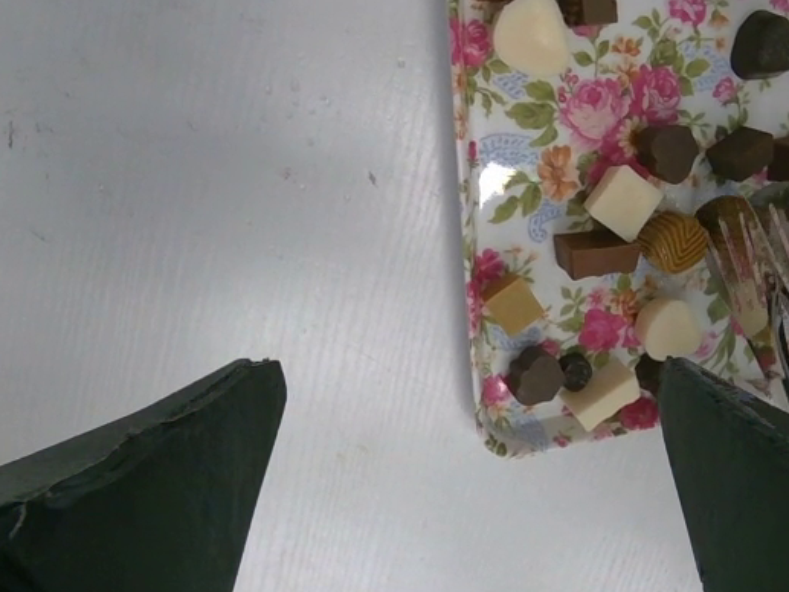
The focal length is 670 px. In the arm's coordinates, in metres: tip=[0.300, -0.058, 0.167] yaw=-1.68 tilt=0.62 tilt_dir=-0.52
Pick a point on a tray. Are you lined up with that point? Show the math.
Tray: pixel (541, 128)
Going straight down, the gripper lands at: (374, 223)
Offset right in the image ≈ 0.075 m
Offset up in the image ≈ 0.038 m
Image right, in the arm's axes = (cos(yaw), sin(yaw)) = (cos(-1.68), sin(-1.68)) = (-0.109, -0.994)
Image up, in the arm's axes = (-sin(yaw), cos(yaw)) = (0.994, -0.109)
Move = offset right × image right + offset up × image up = 0.075 × (-0.109, -0.994) + 0.038 × (0.994, -0.109) = (0.030, -0.079) m
Target = tip + move = (0.300, -0.058) + (0.030, -0.079) = (0.330, -0.137) m
Distance to move = √(0.030² + (-0.079)²) = 0.085 m
Lined up (within 0.02 m)? 0.085 ≥ 0.02, so no
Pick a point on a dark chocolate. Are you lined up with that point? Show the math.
Dark chocolate: pixel (739, 157)
Going straight down, the gripper lands at: (374, 223)
Offset right in the image ≈ 0.171 m
Offset up in the image ≈ 0.024 m
Image right, in the arm's axes = (cos(yaw), sin(yaw)) = (cos(-1.68), sin(-1.68)) = (-0.109, -0.994)
Image up, in the arm's axes = (-sin(yaw), cos(yaw)) = (0.994, -0.109)
Move = offset right × image right + offset up × image up = 0.171 × (-0.109, -0.994) + 0.024 × (0.994, -0.109) = (0.005, -0.173) m
Target = tip + move = (0.300, -0.058) + (0.005, -0.173) = (0.305, -0.231) m
Distance to move = √(0.005² + (-0.173)²) = 0.173 m
Lined up (within 0.02 m)? 0.173 ≥ 0.02, so no
